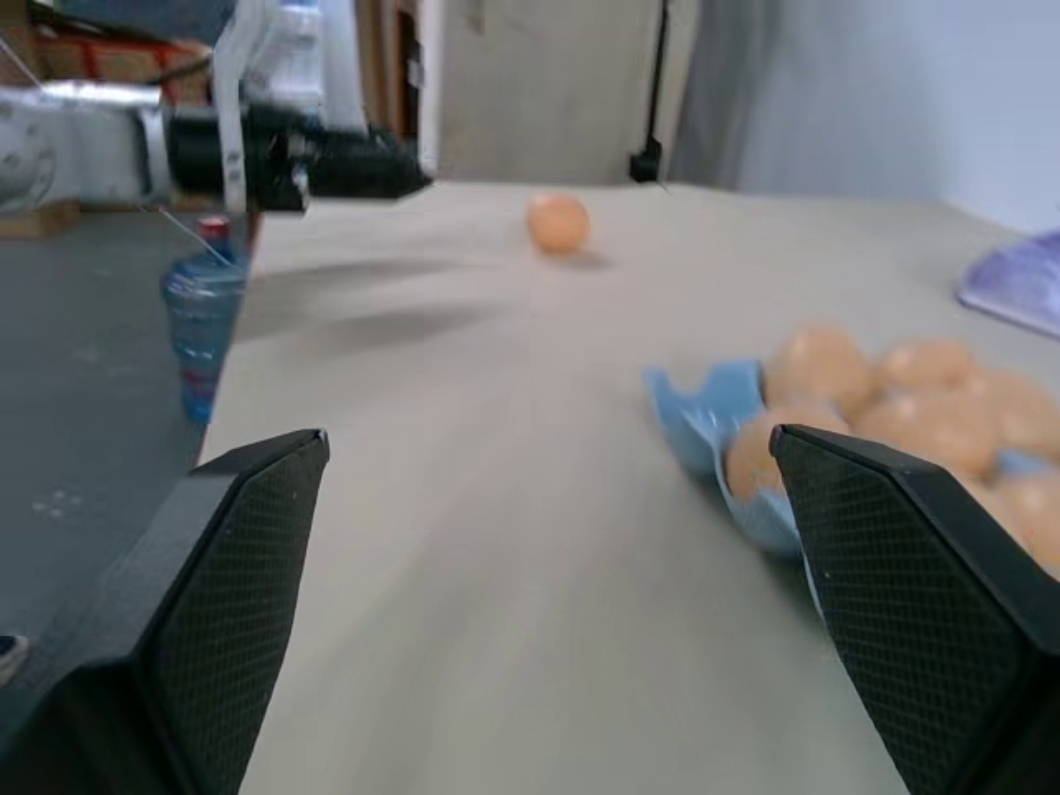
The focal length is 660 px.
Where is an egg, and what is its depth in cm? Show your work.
Position in the image: (557, 221)
Edge pixels: (527, 224), (590, 224)
Size in the image = 590 - 527 = 63 px
Physical size: about 4.7 cm
Depth = focal length * physical size / size in the image = 660 * 4.7 / 63 = 49.2 cm
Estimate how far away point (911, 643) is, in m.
0.07
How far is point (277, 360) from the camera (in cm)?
31.3
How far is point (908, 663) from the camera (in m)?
0.07
